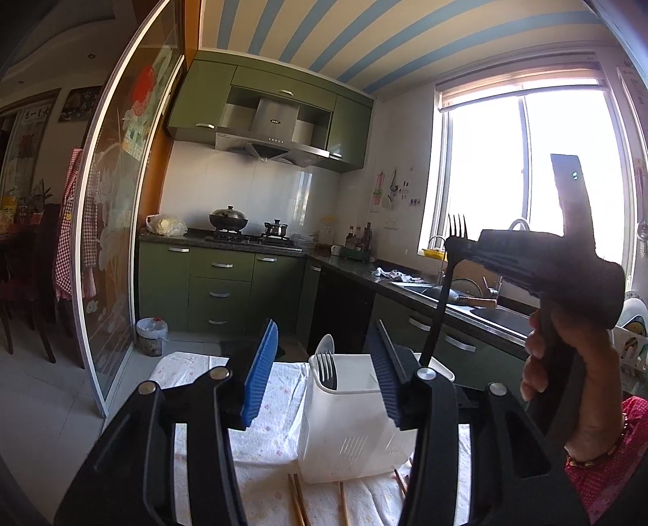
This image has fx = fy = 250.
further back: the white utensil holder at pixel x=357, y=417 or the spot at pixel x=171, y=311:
spot at pixel x=171, y=311
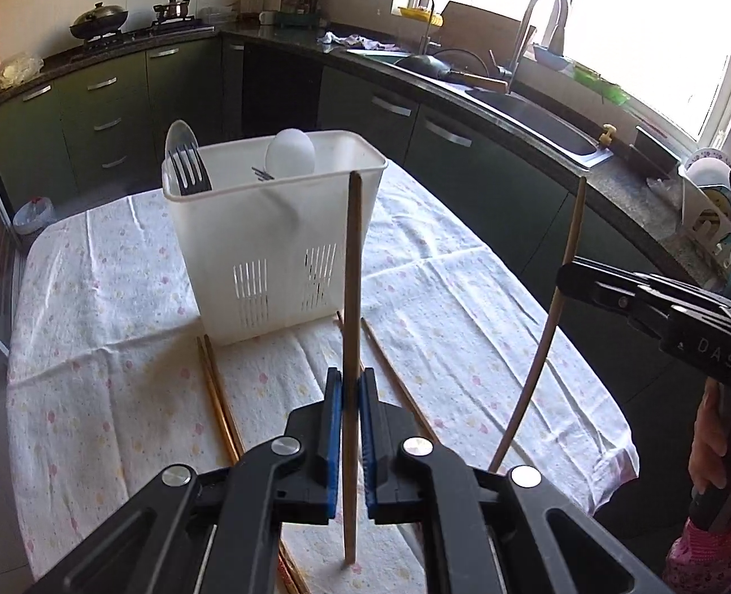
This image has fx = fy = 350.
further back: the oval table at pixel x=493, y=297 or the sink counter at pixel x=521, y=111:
sink counter
